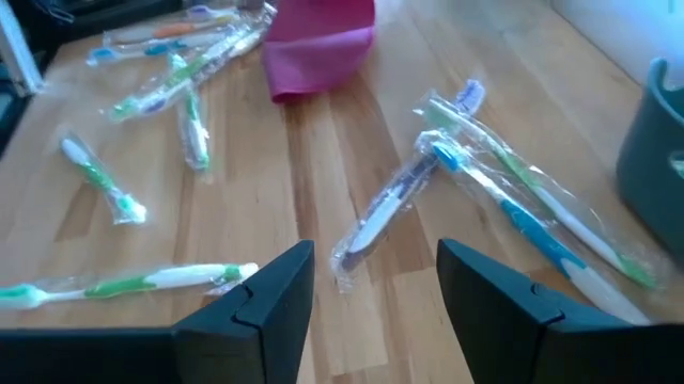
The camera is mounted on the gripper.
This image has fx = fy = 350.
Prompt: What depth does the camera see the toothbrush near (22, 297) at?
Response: About 250 mm

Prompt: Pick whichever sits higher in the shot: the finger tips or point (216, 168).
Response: Point (216, 168)

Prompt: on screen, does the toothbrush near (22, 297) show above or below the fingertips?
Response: Below

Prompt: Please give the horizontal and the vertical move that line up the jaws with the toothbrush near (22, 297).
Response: 248 mm left and 104 mm down

